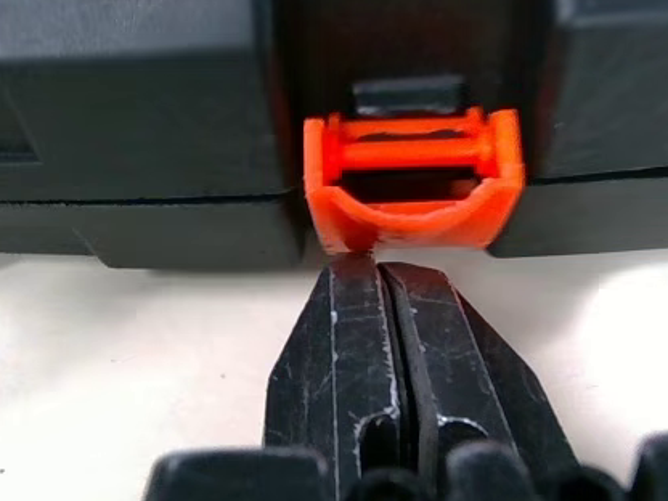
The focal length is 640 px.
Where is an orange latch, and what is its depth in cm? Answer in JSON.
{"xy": [391, 182], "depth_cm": 9.4}
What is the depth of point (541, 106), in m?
0.081
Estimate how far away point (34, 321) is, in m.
0.119
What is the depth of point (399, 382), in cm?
6.9
